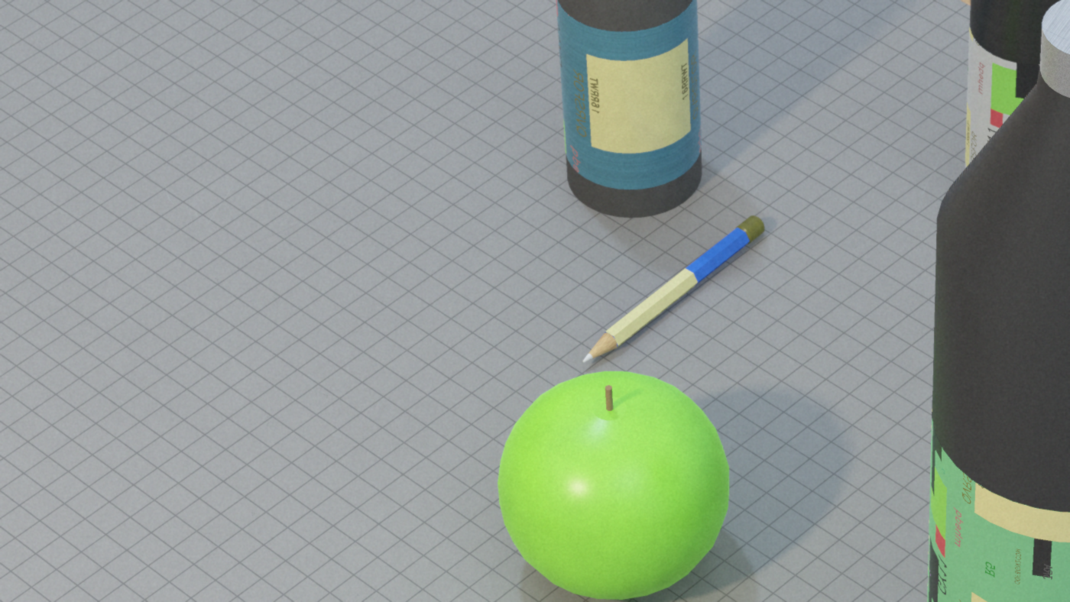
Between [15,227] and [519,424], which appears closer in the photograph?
[519,424]

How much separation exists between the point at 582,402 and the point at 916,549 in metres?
0.139

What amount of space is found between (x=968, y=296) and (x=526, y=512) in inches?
9.69

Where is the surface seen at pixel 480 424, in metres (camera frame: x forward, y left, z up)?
(1.456, 0.020, -0.046)

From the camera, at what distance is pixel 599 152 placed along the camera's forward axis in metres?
1.518

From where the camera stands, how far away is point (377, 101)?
1.598m

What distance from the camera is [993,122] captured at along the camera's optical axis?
4.879 ft

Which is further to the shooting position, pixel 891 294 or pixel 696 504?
pixel 891 294

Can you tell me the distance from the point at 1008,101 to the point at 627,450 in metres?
0.238

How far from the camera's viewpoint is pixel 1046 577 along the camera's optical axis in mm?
1214

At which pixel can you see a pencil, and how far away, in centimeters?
(678, 286), 149.6 centimeters

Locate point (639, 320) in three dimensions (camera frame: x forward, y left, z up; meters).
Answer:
(1.484, -0.040, -0.007)

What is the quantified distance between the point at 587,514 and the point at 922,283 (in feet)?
0.737

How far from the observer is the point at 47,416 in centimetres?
147.1

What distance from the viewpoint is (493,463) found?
1.441m

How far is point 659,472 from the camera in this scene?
133.9 centimetres

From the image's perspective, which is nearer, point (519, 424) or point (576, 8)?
point (519, 424)

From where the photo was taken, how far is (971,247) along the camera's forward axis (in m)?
1.155
